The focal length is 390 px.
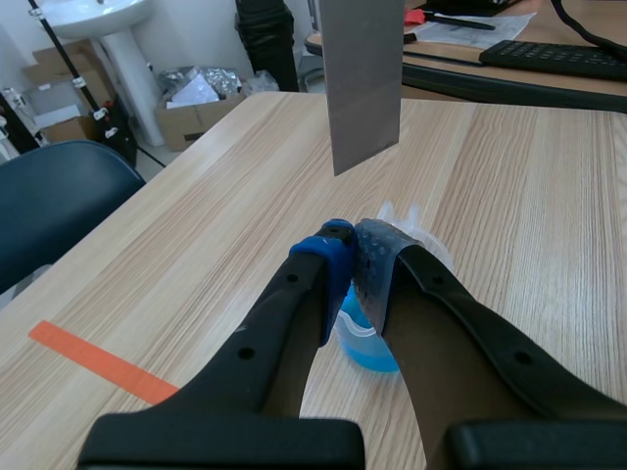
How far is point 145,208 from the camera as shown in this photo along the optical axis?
501mm

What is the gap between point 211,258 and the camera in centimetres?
41.5

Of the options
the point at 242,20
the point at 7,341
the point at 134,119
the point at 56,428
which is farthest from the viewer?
the point at 134,119

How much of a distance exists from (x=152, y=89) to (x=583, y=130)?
218.3cm

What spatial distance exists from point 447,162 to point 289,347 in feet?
1.473

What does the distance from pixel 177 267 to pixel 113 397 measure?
14.2 cm

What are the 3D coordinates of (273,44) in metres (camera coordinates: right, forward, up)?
(-0.237, 2.114, 1.091)

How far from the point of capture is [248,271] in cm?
39.2

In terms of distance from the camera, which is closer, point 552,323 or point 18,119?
point 552,323

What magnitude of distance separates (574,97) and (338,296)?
0.555 meters

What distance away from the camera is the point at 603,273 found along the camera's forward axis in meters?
0.328

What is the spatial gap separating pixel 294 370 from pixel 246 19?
230.2cm

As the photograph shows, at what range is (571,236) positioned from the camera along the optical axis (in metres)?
0.362

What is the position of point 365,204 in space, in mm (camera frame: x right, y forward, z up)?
(56, 441, 43)

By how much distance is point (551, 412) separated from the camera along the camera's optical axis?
0.056 metres

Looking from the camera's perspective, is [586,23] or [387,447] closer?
[387,447]

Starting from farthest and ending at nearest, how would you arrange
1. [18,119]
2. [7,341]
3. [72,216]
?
1. [18,119]
2. [72,216]
3. [7,341]

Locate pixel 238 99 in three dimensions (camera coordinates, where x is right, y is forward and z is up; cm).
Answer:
(-41.2, 202.2, 75.1)

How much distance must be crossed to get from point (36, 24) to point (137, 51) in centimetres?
47.3

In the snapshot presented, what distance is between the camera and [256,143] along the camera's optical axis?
0.580 m

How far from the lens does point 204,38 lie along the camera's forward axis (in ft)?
7.072

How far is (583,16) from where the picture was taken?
2.313 ft

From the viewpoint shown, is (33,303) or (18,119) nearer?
(33,303)
